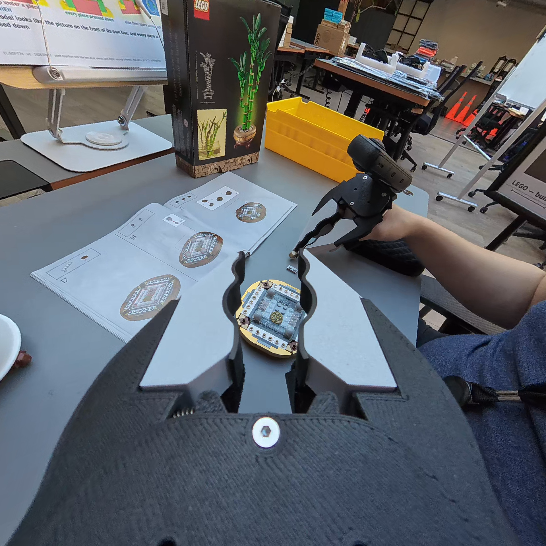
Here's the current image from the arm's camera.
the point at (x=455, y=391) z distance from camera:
9.2 inches
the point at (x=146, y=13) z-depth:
14.6 inches
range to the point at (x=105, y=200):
14.4 inches
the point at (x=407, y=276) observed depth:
16.4 inches
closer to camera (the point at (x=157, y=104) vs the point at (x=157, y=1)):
the point at (x=157, y=1)
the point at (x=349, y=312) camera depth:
3.4 inches
